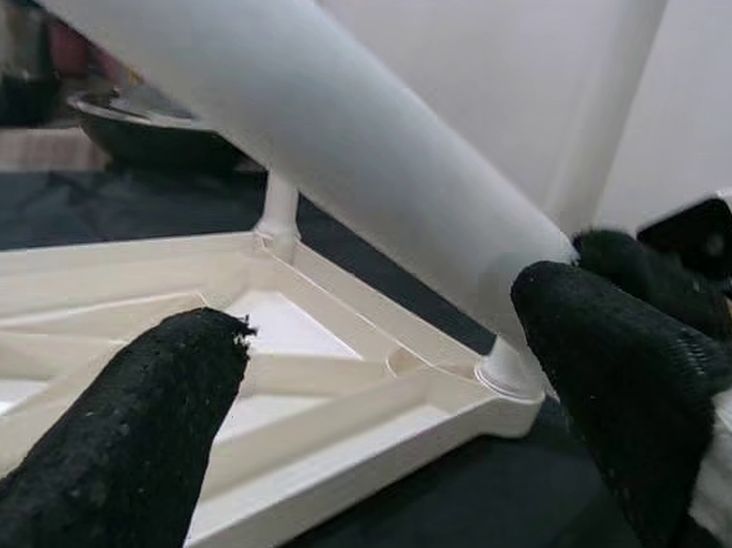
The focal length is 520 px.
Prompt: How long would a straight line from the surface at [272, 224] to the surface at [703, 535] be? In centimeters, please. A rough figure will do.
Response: roughly 53 cm

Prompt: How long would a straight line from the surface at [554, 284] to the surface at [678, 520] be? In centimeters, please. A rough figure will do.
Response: roughly 4 cm

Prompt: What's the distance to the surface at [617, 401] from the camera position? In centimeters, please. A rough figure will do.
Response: roughly 7 cm

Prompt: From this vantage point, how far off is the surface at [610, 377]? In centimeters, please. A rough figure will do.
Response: roughly 7 cm

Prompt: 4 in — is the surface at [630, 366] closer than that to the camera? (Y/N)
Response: Y

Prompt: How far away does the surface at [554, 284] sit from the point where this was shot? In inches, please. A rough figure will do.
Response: roughly 4 in

